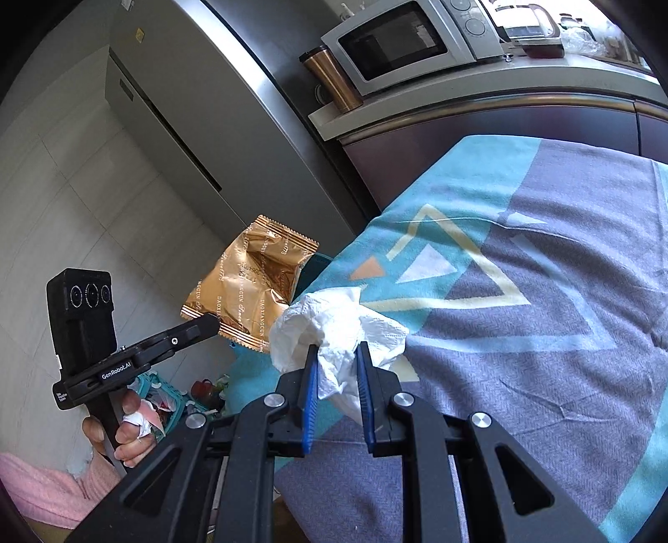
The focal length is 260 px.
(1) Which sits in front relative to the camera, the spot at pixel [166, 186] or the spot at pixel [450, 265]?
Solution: The spot at pixel [450, 265].
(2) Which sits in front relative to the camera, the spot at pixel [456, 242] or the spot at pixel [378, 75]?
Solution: The spot at pixel [456, 242].
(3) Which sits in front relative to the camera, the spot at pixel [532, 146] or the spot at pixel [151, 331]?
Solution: The spot at pixel [532, 146].
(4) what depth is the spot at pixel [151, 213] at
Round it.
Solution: 103 cm.
